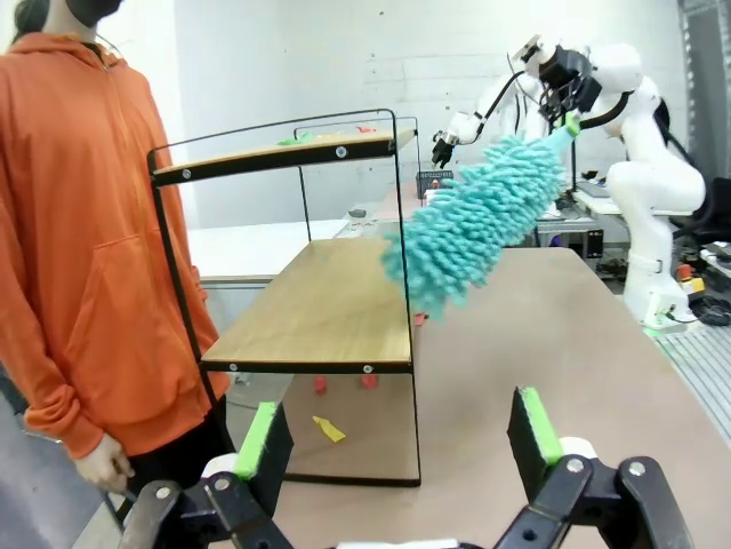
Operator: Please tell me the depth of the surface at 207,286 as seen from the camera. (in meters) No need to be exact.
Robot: The surface at 207,286 sits about 1.15 m away.
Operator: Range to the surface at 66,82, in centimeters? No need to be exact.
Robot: I'd say 40 cm.
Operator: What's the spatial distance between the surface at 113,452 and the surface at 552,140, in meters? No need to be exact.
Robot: Roughly 0.77 m.
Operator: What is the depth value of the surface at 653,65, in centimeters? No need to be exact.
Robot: Somewhere near 277 cm.
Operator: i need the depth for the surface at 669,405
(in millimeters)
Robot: Approximately 434 mm.
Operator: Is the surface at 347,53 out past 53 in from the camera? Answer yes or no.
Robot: yes
